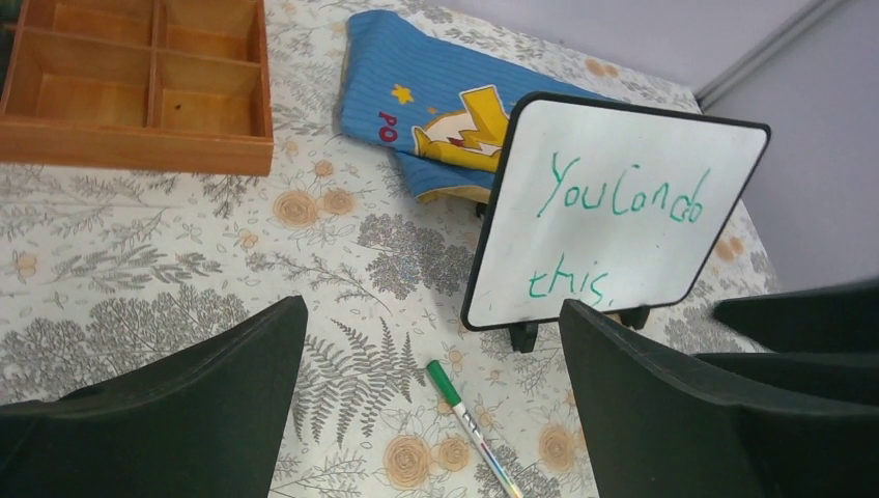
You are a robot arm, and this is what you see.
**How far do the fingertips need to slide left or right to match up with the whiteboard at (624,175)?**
6.2 inches right.

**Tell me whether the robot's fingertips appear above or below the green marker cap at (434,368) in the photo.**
Above.

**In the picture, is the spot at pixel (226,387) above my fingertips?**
No.

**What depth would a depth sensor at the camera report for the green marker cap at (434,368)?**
15.2 inches.

